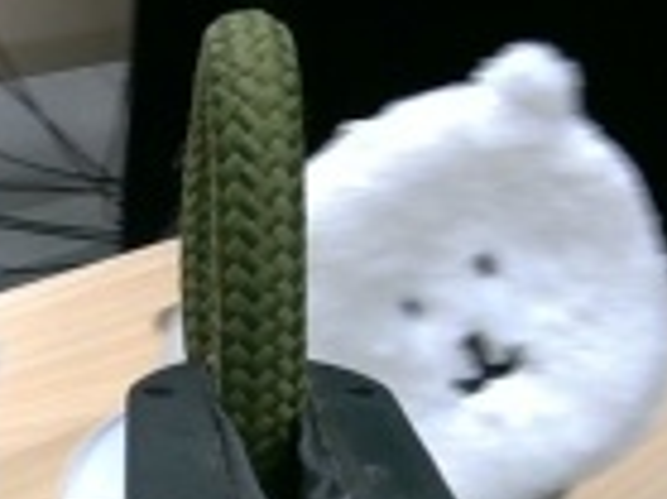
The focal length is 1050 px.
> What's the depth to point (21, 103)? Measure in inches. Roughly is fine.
70 inches
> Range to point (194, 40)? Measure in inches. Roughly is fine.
57 inches
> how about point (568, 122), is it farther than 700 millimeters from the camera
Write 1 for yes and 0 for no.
0
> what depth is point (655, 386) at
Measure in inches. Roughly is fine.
13 inches
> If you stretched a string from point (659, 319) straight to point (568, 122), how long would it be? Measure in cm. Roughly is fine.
7 centimeters
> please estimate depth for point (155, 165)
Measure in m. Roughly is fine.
1.54 meters
